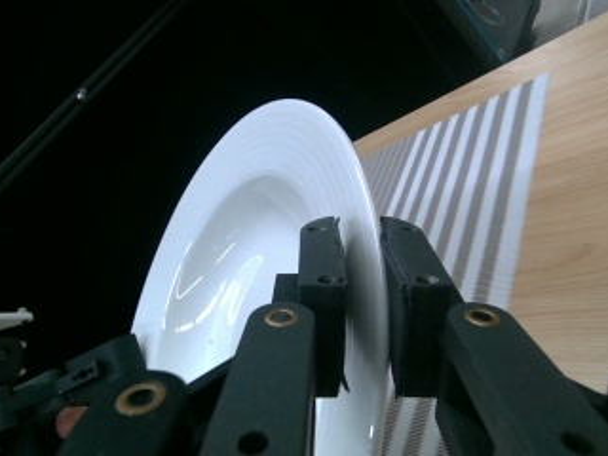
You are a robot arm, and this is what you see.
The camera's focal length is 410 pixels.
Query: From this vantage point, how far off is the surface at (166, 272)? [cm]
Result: I'd say 24.0 centimetres.
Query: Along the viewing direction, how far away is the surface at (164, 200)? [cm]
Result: 116.8 centimetres from the camera.
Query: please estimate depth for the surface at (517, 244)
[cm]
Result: Somewhere near 26.2 centimetres.
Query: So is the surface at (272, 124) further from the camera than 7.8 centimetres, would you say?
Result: Yep.
